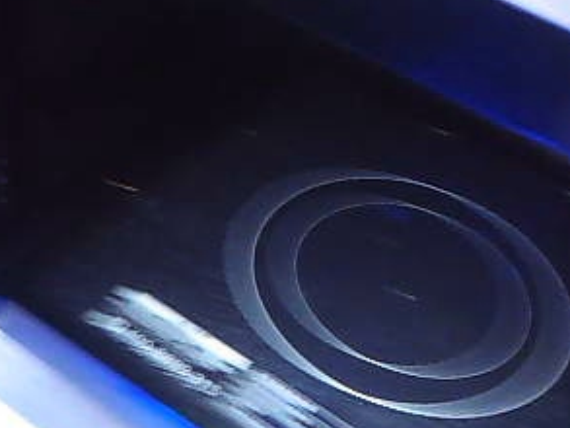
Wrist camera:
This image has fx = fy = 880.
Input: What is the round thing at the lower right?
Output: It looks like a cooktop burner marked with pale rings.
Input: Give the depth of the ringed floor plate at [399, 294] relative to the camera.
Output: 0.43 meters.
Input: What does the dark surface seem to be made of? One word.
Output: Glass
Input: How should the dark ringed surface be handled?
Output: Avoid scratching; check for heat
